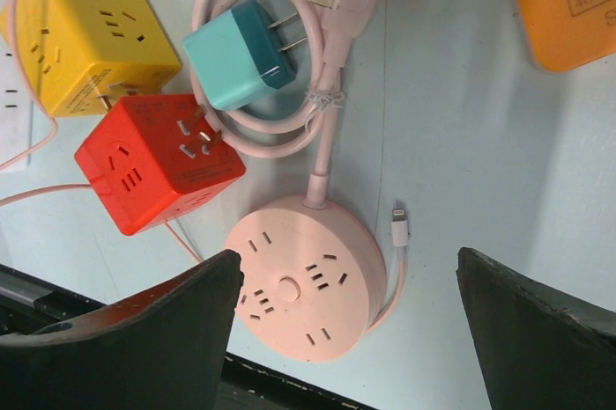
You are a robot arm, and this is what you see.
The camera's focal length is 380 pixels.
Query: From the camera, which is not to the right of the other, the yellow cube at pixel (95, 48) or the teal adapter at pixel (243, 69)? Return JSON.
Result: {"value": "the yellow cube"}
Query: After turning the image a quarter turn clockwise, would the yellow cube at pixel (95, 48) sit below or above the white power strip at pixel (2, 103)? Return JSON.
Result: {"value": "below"}
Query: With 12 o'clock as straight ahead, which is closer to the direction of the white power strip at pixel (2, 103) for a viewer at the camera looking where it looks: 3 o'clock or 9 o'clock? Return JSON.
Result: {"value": "9 o'clock"}
